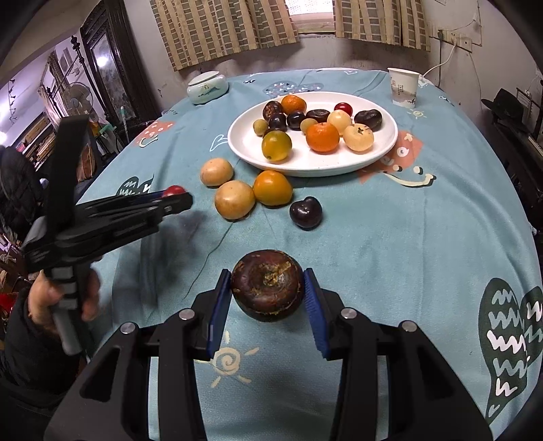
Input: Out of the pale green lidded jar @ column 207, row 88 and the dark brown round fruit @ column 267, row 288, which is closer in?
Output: the dark brown round fruit
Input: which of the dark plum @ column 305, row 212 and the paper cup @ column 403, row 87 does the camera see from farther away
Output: the paper cup
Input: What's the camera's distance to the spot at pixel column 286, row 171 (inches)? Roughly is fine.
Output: 9 inches
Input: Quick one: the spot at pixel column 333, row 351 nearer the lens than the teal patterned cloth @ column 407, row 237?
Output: yep
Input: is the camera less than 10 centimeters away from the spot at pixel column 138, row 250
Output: nope
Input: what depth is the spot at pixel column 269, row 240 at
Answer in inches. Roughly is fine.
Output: 8 inches
